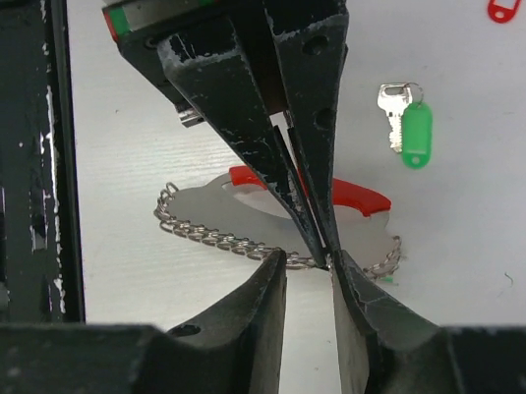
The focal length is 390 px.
Prompt: Suppose another picture is butted against this photo's left edge. Is the small key at pixel column 394, row 94 nearer that shared border than the opposite edge?
Response: no

Prompt: Which side of the green key tag at pixel column 418, row 114 would you tap to send it toward the middle of the picture, right or left?
Response: right

Prompt: Judged from the camera's view, is the sentence 'the small key at pixel column 394, row 94 is not on the gripper's right' false or true?
Response: false

